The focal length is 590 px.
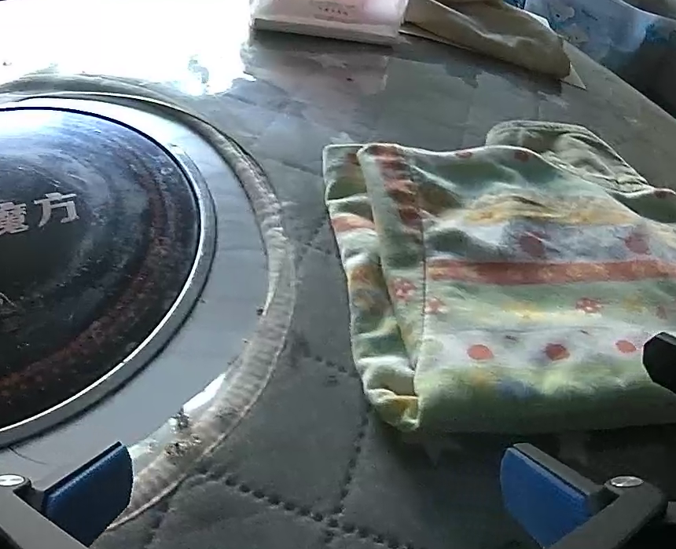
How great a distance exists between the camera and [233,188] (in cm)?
29.2

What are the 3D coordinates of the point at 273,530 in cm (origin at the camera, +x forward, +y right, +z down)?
(16.7, -1.9, 7.9)

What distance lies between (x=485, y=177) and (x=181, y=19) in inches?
11.83

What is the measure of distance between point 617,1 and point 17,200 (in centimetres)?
157.8

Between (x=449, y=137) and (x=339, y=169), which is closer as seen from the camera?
(x=339, y=169)

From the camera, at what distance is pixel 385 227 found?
24.9cm

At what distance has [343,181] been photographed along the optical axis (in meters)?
0.285

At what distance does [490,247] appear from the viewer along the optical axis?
25.1 cm

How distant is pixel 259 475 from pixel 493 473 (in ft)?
0.273

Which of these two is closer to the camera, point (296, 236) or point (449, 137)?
point (296, 236)

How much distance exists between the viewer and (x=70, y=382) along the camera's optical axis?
7.61 inches

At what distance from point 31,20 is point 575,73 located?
51.1cm

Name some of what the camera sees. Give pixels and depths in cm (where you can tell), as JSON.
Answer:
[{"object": "clear storage box", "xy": [589, 10]}, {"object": "round table", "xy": [236, 525], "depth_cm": 16.6}, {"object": "green patterned garment", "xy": [549, 289], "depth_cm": 24.4}]

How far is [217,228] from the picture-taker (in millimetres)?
269

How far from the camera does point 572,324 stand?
22.6cm

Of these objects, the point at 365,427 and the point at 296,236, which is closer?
the point at 365,427

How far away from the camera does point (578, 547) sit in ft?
0.237

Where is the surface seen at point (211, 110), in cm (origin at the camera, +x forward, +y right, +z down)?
(33.8, -7.6, -10.0)
